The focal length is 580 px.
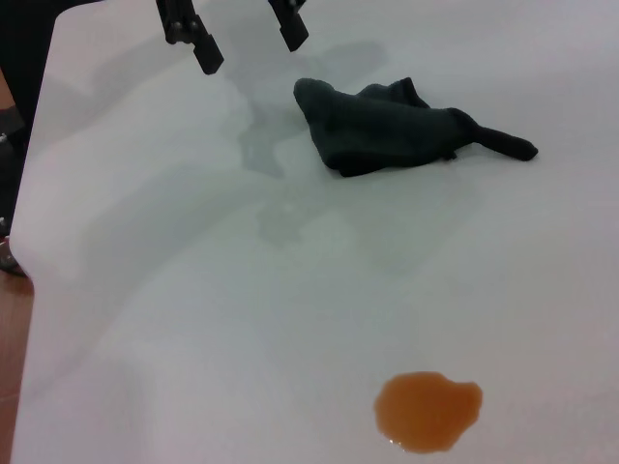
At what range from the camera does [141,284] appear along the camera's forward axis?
1.224 feet

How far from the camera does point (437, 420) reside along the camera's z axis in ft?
0.977

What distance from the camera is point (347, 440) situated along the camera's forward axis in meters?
0.294

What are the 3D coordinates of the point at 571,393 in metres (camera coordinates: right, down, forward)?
(0.131, 0.082, 0.303)

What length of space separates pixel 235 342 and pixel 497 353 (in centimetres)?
14.7

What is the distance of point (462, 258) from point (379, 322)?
7.2 centimetres

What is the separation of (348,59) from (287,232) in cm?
22.3

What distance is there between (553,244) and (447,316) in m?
0.091

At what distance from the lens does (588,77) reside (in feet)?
1.618

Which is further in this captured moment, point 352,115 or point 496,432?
point 352,115

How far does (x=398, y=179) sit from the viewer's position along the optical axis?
424 millimetres

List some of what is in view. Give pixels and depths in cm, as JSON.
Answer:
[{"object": "dark rag", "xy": [388, 127], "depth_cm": 42.9}]

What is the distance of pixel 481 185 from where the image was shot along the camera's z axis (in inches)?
16.30

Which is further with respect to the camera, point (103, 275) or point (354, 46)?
point (354, 46)

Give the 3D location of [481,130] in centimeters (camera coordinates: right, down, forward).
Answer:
(12.0, -7.5, 42.7)

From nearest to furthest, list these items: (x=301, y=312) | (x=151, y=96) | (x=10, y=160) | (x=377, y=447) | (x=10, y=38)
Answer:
1. (x=377, y=447)
2. (x=301, y=312)
3. (x=151, y=96)
4. (x=10, y=38)
5. (x=10, y=160)

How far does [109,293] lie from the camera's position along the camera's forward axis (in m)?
0.370

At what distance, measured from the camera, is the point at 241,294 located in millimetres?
362
